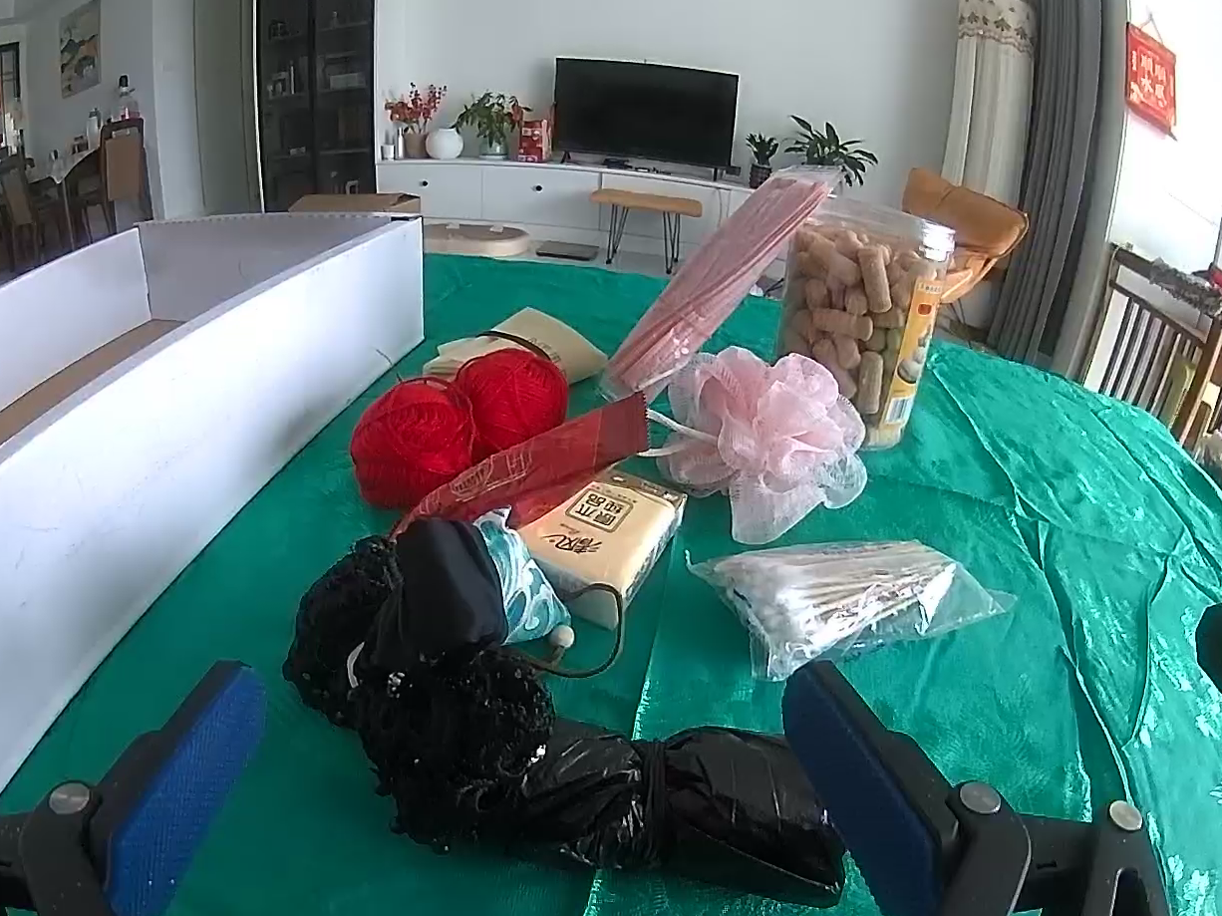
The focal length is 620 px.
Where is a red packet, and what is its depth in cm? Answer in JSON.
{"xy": [541, 470], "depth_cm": 21.2}
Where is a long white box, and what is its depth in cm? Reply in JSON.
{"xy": [99, 426], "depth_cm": 18.2}
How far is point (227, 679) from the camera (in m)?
0.093
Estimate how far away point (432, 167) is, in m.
2.722
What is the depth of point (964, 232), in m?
1.578
